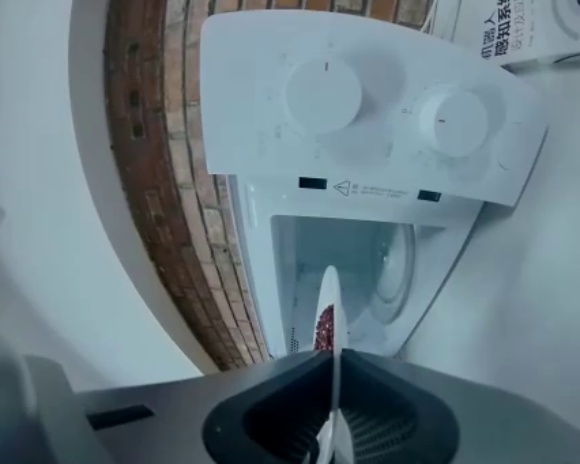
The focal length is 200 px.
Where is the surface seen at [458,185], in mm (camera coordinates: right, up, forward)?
(119, 37, 117)

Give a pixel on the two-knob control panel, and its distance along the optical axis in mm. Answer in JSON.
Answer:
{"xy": [376, 112], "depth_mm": 103}

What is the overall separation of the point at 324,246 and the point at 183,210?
386 mm

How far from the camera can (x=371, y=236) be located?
0.45m

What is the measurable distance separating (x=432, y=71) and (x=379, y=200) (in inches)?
4.08

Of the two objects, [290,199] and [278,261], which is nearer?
[290,199]

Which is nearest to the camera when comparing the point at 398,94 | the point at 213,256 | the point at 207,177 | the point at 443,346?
the point at 398,94

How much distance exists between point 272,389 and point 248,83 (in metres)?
0.14

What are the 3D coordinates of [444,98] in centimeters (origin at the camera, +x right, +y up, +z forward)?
(8.2, 8.0, 8.5)

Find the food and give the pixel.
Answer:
(324,327)

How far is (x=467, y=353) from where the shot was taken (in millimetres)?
154

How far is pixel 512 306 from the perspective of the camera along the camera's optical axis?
0.353 ft

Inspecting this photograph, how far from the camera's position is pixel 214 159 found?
13.0 centimetres

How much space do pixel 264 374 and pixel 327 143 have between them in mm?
123

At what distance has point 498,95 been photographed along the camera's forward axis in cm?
7.7

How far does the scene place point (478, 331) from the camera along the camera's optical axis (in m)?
0.14

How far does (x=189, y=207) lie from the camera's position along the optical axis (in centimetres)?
54.0

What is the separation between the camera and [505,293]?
0.12 meters

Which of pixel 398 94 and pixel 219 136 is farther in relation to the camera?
pixel 219 136
